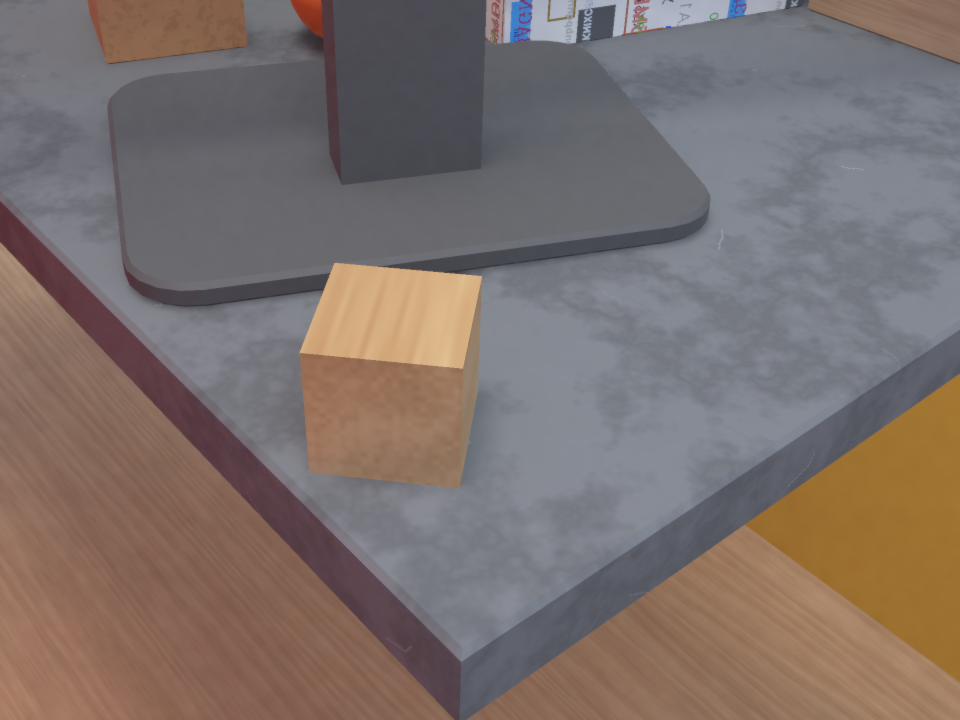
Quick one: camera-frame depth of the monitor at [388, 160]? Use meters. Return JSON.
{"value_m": 0.448}
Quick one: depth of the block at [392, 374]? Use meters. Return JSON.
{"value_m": 0.314}
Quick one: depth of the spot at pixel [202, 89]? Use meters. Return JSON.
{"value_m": 0.510}
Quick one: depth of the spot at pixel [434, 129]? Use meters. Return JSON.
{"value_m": 0.446}
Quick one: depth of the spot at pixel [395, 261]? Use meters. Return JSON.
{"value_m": 0.412}
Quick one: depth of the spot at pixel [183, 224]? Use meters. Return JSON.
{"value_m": 0.424}
